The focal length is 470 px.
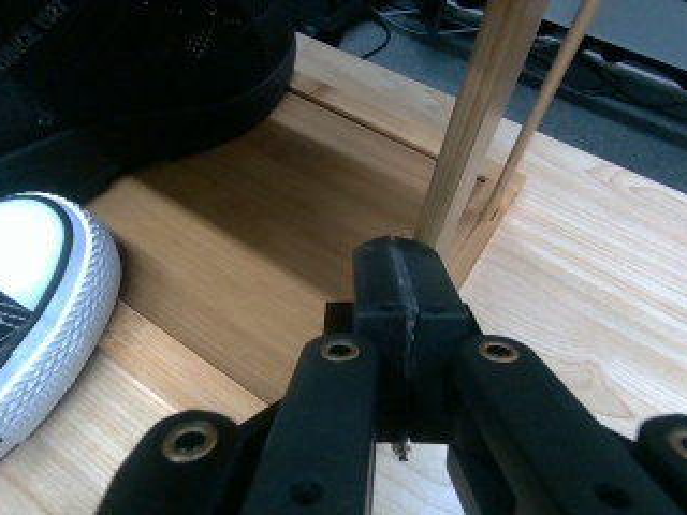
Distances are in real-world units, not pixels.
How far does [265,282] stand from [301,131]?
0.122 metres

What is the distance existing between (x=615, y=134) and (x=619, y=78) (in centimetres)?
35.0

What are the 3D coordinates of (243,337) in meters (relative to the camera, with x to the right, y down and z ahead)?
(-0.044, 0.035, 0.204)

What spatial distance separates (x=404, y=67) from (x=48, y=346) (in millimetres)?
1610

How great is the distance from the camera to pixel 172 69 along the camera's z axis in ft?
0.801

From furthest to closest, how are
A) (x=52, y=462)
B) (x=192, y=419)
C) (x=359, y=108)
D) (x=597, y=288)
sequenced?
(x=359, y=108) > (x=597, y=288) > (x=52, y=462) > (x=192, y=419)

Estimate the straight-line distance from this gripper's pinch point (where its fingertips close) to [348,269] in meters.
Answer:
0.122

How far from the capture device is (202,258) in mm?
228

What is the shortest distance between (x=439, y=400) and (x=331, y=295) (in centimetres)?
14.2

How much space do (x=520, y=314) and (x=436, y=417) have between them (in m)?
0.167

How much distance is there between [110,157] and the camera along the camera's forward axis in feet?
0.790

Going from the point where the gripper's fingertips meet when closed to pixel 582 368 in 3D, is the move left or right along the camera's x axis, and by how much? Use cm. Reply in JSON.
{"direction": "right", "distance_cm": 10.4}

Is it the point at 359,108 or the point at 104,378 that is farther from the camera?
the point at 359,108

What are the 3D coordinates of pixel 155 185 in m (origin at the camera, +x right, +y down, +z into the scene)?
(-0.103, -0.040, 0.256)

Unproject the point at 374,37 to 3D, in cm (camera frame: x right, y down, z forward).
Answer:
(11.4, -80.7, 170.3)

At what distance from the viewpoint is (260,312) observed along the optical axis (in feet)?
0.699

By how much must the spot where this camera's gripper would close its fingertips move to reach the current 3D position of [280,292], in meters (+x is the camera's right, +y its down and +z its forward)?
(-0.039, 0.008, 0.108)

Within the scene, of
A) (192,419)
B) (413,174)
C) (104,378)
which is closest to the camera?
(192,419)

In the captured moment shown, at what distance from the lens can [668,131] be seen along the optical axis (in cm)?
150.5

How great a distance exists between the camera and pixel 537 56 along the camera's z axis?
1677 millimetres

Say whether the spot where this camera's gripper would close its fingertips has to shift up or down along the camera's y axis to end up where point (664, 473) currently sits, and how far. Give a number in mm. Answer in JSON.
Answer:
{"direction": "down", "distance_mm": 17}

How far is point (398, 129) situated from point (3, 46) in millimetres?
214

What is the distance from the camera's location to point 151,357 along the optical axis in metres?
0.193

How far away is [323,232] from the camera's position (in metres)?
0.248

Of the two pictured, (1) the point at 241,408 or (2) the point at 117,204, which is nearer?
(1) the point at 241,408

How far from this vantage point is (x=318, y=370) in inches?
2.76

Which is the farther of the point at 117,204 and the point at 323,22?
the point at 323,22
